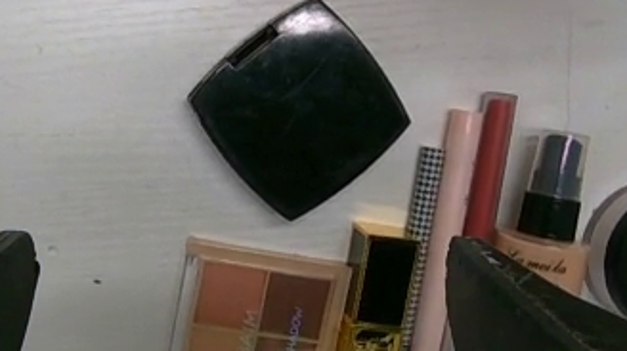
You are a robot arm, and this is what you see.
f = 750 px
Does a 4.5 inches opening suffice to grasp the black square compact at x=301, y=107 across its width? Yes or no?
yes
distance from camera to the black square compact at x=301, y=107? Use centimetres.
Roughly 28 centimetres from the viewpoint.
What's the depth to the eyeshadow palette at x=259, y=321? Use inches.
12 inches.
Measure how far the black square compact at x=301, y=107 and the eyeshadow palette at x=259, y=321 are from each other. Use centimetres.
I get 9 centimetres.
